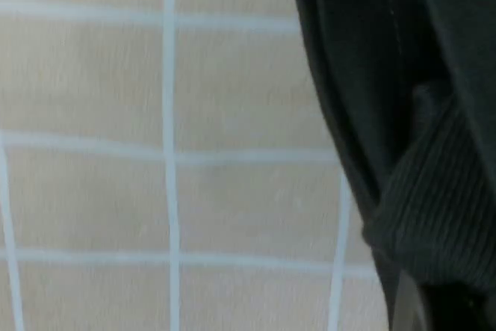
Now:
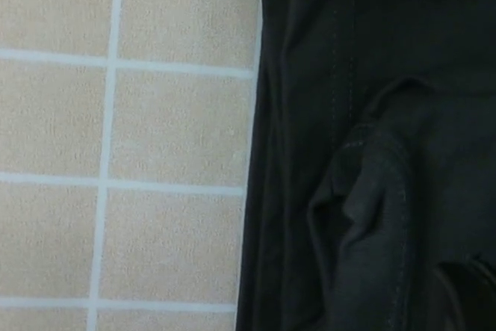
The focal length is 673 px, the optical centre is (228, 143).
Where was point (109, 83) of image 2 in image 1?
out of view
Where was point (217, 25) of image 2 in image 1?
out of view
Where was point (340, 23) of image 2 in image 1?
out of view
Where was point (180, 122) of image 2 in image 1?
out of view
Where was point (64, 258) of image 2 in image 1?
out of view
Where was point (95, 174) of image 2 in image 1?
out of view
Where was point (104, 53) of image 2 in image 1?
out of view
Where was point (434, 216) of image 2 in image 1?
out of view
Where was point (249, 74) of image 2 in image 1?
out of view
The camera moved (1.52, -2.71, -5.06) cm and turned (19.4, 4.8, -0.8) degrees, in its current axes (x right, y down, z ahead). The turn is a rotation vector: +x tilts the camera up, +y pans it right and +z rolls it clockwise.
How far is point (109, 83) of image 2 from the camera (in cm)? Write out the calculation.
Same point in image 1: out of view, so can't triangulate
Depth by eye: about 21.7 cm
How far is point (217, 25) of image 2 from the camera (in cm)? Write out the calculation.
Same point in image 1: out of view, so can't triangulate
Depth by eye: about 21.9 cm
